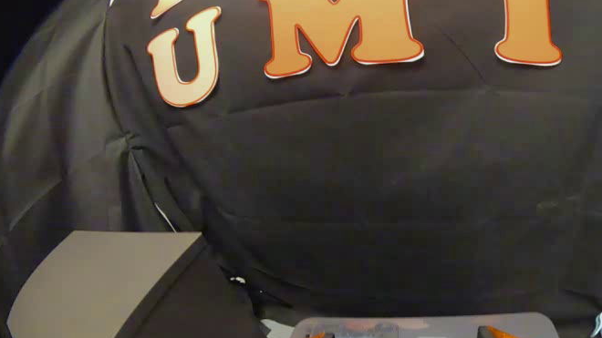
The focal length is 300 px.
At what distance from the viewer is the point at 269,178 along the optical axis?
2.990 ft

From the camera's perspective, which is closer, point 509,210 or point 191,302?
point 191,302

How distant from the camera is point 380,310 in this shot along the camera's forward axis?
1.003 meters

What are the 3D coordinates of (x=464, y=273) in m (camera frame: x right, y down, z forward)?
(0.505, 0.377, 0.780)

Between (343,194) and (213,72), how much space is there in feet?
1.868

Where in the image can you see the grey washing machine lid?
[424, 335]

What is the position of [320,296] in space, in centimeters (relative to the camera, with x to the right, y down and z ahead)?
(5.4, 58.5, 111.2)

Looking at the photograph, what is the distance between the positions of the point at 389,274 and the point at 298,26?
2.945 feet

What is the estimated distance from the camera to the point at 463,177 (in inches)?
26.20

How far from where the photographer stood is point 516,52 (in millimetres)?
495

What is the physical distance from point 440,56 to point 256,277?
3.927 ft

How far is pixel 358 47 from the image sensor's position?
0.642m

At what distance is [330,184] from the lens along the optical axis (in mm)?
833

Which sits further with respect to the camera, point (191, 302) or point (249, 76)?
point (249, 76)

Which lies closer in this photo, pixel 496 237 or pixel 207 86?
pixel 496 237

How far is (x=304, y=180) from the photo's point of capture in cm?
86.4

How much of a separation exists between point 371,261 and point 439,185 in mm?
382

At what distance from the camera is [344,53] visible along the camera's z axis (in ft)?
2.171
